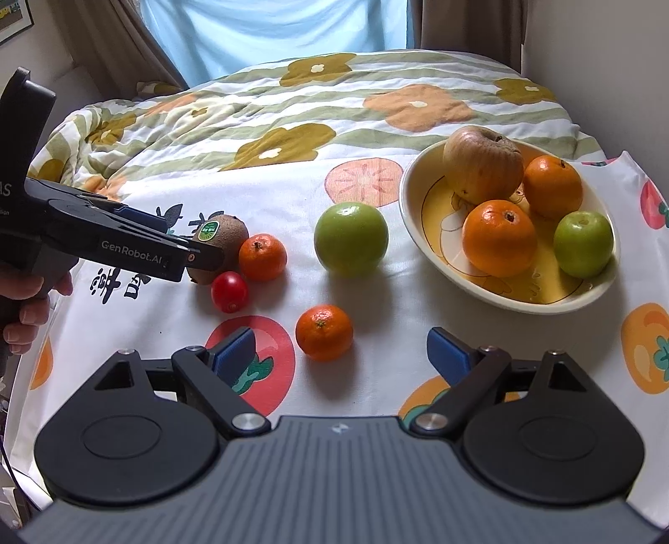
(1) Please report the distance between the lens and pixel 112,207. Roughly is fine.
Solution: Approximately 8 inches
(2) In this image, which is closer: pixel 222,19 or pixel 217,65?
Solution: Pixel 222,19
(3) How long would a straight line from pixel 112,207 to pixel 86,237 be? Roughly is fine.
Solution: Approximately 5 inches
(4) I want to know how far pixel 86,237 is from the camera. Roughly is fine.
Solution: Approximately 4 inches
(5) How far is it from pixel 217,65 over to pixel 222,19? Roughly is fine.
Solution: Approximately 10 inches
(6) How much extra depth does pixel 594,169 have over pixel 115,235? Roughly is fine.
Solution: Approximately 6 inches
